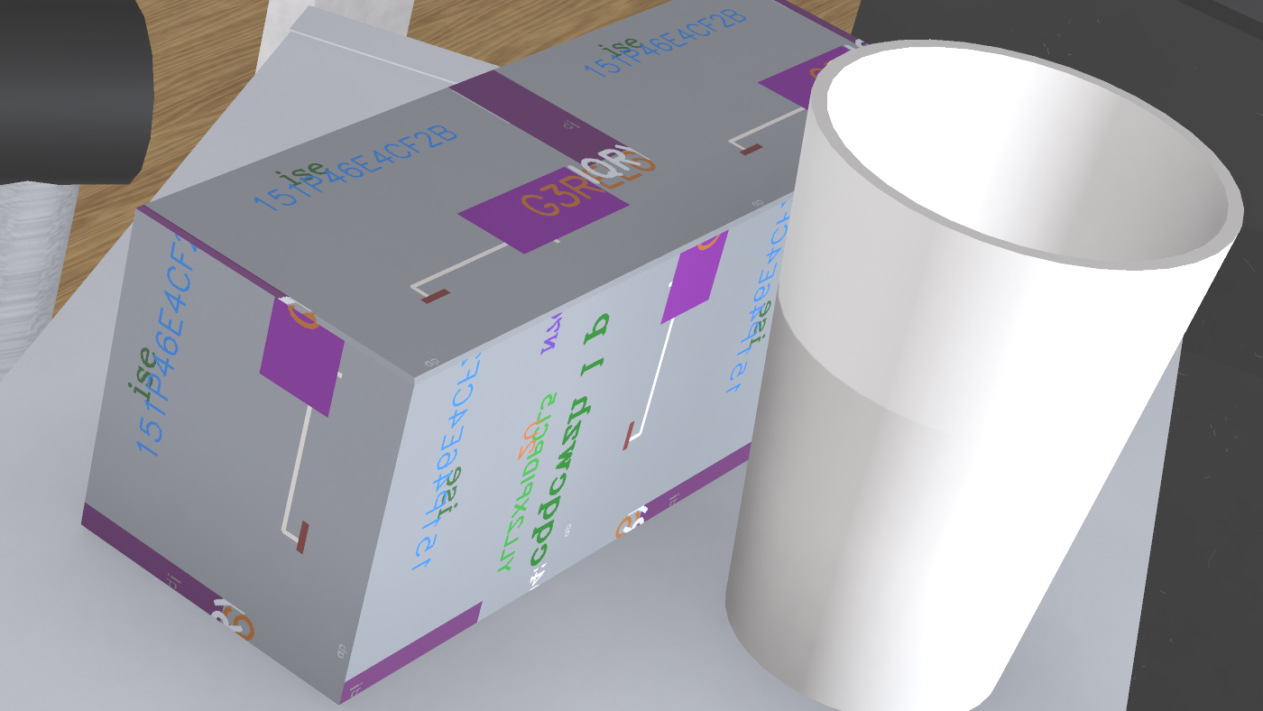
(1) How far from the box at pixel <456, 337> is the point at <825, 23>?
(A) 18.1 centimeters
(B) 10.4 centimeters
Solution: (A)
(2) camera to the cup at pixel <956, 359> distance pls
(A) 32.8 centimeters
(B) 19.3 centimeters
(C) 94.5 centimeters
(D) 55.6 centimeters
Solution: (D)
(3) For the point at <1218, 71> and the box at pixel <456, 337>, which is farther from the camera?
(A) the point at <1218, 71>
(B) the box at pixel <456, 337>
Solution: (A)
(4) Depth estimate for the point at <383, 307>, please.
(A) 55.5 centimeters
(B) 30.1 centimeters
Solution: (A)
